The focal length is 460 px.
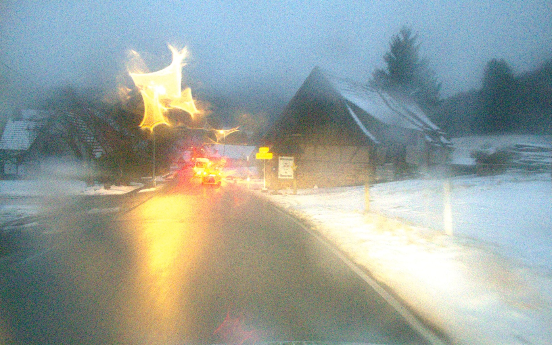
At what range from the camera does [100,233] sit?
440 inches

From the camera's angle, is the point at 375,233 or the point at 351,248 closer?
the point at 351,248

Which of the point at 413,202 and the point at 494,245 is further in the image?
the point at 413,202

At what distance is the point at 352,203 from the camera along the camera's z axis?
19.3 m

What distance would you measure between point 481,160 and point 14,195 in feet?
99.6

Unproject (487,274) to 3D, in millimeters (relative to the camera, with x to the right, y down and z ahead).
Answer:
(2744, 1331, 6166)

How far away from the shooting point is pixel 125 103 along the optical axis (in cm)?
3436

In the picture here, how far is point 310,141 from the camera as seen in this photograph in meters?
34.1

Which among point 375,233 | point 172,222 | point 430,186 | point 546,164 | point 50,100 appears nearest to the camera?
point 375,233

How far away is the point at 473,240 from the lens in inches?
330

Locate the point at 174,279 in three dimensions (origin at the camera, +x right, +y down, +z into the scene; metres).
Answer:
(-1.47, 1.46, 6.44)

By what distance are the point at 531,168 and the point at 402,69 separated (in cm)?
2370

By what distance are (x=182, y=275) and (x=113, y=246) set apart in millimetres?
3144

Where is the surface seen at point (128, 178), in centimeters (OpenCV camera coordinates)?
(-1346, 75, 4122)

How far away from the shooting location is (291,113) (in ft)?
114

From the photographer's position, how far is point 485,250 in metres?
7.27

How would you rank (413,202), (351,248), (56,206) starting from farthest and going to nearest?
1. (56,206)
2. (413,202)
3. (351,248)

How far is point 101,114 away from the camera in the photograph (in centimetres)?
3170

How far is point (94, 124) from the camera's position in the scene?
31.3 meters

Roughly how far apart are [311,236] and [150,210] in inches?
327

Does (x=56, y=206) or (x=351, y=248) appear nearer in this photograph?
(x=351, y=248)

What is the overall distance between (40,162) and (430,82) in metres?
44.4

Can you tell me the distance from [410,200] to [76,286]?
1381 centimetres
